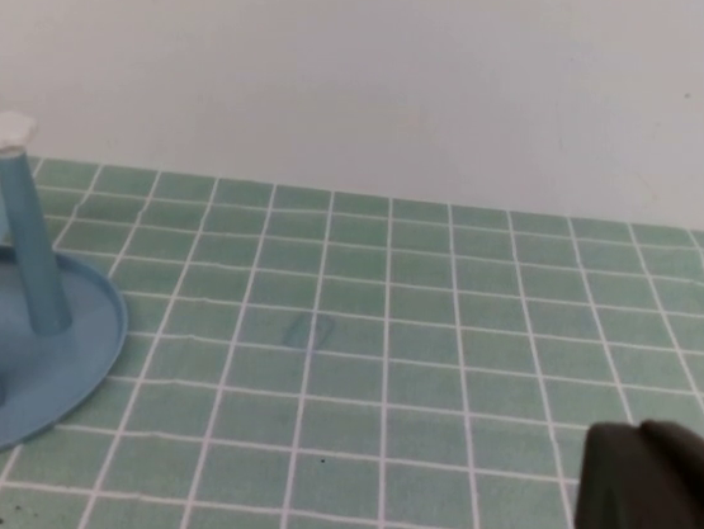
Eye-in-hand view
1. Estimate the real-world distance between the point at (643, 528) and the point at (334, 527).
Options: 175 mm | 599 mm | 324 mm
324 mm
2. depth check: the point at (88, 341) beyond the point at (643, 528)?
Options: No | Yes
Yes
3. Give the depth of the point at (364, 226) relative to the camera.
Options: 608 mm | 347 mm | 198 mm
608 mm
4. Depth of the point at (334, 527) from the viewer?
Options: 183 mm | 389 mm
389 mm
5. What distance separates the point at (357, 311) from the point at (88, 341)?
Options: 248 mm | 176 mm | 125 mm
176 mm
